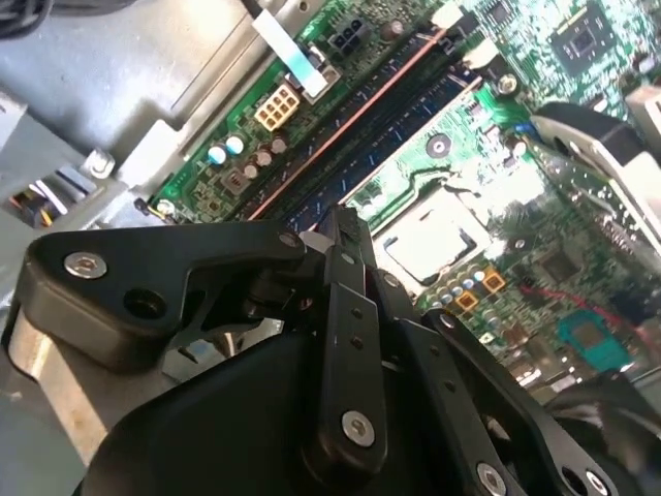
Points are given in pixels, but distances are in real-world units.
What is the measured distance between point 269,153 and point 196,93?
50 millimetres

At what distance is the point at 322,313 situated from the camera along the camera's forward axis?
9.0 centimetres

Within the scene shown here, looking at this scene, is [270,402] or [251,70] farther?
[251,70]

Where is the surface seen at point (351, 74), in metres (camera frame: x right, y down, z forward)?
(0.010, -0.075, 0.177)

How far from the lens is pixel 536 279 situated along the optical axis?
23.7cm

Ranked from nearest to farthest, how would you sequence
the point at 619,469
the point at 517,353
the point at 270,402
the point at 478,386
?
the point at 270,402, the point at 478,386, the point at 619,469, the point at 517,353

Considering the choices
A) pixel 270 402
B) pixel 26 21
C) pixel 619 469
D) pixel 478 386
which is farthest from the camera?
pixel 619 469

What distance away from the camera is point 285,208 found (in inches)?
8.07

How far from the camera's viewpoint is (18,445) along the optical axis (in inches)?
7.41

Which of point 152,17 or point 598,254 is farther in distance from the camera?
point 598,254

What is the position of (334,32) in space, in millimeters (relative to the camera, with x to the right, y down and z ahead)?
(2, -90, 169)

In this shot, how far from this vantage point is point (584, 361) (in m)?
0.229

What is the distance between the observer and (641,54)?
176 millimetres

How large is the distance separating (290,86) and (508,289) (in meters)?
0.168

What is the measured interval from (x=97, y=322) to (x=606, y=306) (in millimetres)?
272

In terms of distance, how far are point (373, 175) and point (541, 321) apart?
16.1 cm

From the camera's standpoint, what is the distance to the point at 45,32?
182mm

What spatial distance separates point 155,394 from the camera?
67 millimetres

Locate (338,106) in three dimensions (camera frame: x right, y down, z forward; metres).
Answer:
(0.004, -0.062, 0.181)

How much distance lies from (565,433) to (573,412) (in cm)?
14.5

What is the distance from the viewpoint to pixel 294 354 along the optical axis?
81 millimetres

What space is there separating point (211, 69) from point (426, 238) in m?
0.135
